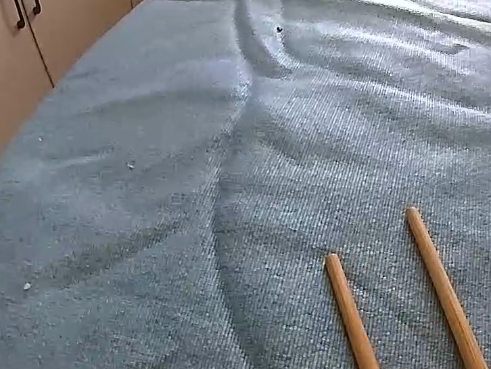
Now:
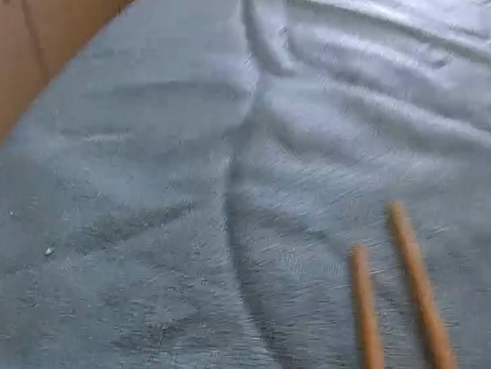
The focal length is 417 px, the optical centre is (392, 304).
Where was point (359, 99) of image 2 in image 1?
[365, 94]
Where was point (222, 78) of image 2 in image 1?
[211, 84]
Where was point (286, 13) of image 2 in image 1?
[282, 12]
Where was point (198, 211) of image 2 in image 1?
[183, 231]
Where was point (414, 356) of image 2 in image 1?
out of view
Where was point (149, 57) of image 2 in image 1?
[135, 72]
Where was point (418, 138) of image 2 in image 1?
[436, 130]
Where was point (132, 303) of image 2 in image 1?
[111, 341]
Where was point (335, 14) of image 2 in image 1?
[336, 8]
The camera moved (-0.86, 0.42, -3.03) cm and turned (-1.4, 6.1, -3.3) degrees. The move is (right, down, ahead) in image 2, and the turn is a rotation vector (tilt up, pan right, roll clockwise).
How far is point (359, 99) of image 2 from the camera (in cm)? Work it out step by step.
In image 1: (365, 94)
Lens distortion: too large to triangulate
Depth: about 21.6 cm
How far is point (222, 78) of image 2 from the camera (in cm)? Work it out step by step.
In image 1: (211, 84)
Lens distortion: too large to triangulate
Depth: about 19.5 cm
